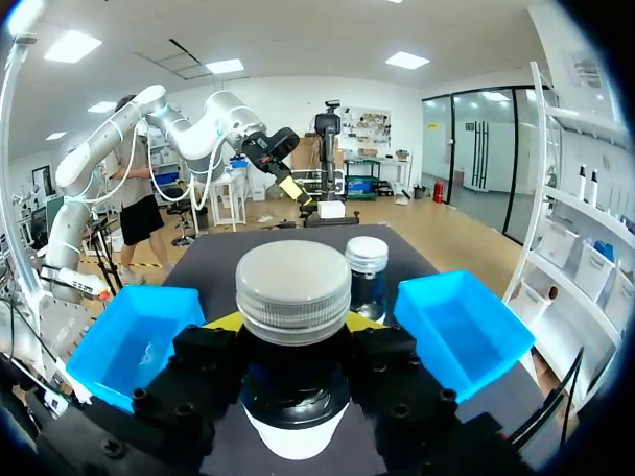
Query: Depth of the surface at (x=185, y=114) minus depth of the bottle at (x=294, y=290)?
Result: about 10.9ft
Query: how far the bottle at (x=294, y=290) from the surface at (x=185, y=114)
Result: about 16.3ft
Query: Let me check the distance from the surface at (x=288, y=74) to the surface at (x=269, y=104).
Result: about 2.6ft
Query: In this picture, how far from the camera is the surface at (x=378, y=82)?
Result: about 12.5ft
